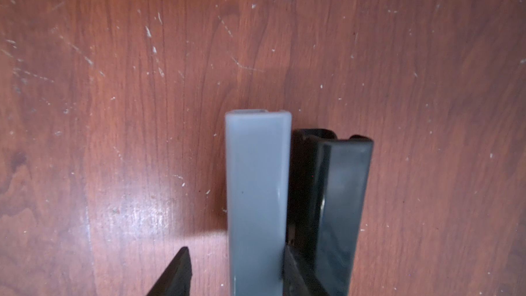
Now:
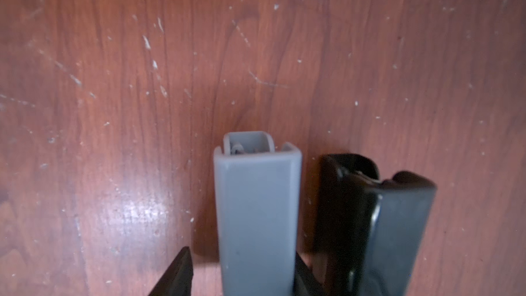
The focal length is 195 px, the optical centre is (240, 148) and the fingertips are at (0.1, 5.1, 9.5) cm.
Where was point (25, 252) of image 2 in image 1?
[37, 211]
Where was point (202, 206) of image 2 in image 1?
[192, 172]
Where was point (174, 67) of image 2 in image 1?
[170, 53]
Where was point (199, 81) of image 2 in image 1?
[190, 64]
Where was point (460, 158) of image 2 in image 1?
[412, 135]
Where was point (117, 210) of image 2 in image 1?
[118, 174]
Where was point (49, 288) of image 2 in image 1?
[55, 245]
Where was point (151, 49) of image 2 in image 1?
[152, 37]
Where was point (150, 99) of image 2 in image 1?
[150, 78]
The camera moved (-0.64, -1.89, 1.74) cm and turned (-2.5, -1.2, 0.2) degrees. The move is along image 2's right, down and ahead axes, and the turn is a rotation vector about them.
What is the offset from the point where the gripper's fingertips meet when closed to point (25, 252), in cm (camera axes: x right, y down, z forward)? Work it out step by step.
Match in image 1: (37, 211)
Lens distortion: small
Corrected for the turn = (37, 211) rotated by (2.5, 1.2, -0.2) degrees = (48, 201)
Disparity in y = 201 - 252 = -51 px
Pixels from centre = 201 - 148 = 53 px
Depth = (focal length × move down - pixels from centre × move ahead) / disparity = (195 × (-1.89) - 53 × 1.74) / (-51) = (-368.55 - 92.22) / (-51) = -460.77 / (-51) = 9.0 cm
Right of the camera ≈ -10.0 cm
Down from the camera ≈ 4.5 cm
From the fingertips = (right, down, depth) - fingertips = (-10.0, 4.5, 9.0) - (0.1, 5.1, 9.5) = (-10.1, -0.6, -0.5) cm
Between the fingers? no
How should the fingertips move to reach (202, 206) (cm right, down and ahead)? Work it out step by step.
Match in image 1: (192, 172)
Lens distortion: small
Corrected for the turn = (192, 172) rotated by (2.5, 1.2, -0.2) degrees = (197, 163)
Disparity in y = 163 - 206 = -43 px
Pixels from centre = 163 - 148 = 15 px
Depth = (focal length × move down - pixels from centre × move ahead) / disparity = (195 × (-1.89) - 15 × 1.74) / (-43) = (-368.55 - 26.1) / (-43) = -394.65 / (-43) = 9.2 cm
Right of the camera ≈ -1.8 cm
Down from the camera ≈ 2.5 cm
From the fingertips = (right, down, depth) - fingertips = (-1.8, 2.5, 9.2) - (0.1, 5.1, 9.5) = (-1.9, -2.6, -0.3) cm
Between the fingers? no
